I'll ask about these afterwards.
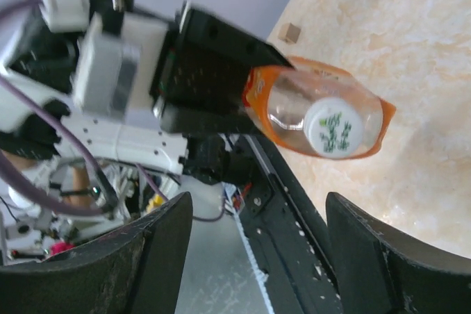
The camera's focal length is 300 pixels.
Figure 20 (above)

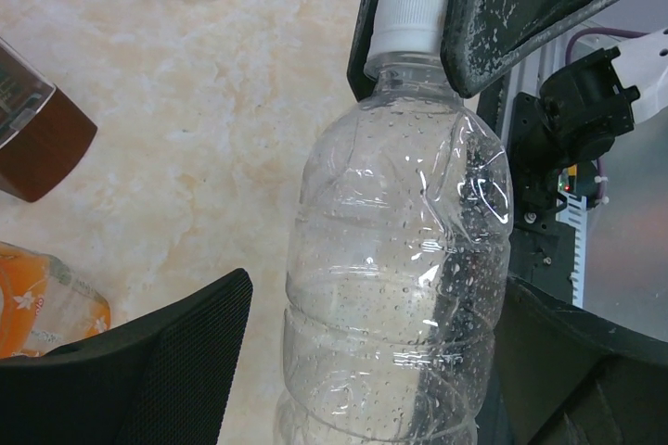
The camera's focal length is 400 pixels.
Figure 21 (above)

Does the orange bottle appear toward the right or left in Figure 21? left
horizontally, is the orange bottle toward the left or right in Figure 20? right
